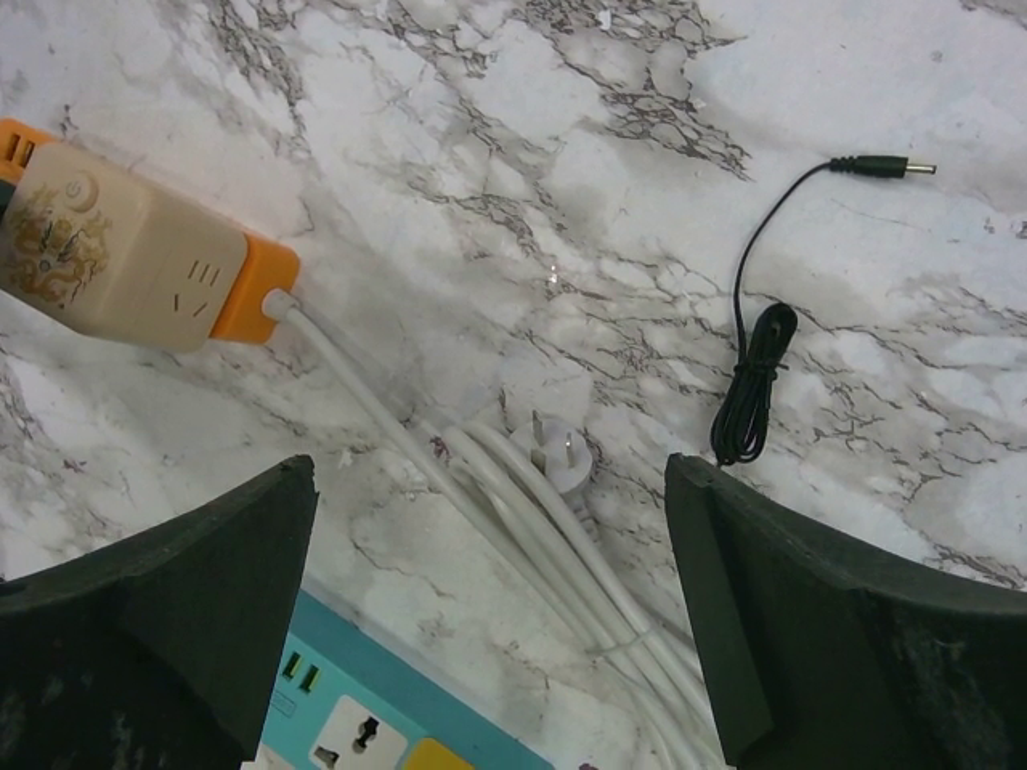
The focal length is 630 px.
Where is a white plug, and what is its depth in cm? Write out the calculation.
Position in the image: (557, 449)
Opposite edges: (531, 421), (586, 481)
Apparent span = √((586 − 531)² + (481 − 421)²) = 81 px
Real span ≈ 3.1 cm
Distance = focal length × real span / apparent span = 630 × 3.1 / 81 = 24.1 cm
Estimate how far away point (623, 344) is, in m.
0.263
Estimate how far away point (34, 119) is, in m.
0.328
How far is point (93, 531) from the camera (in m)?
0.319
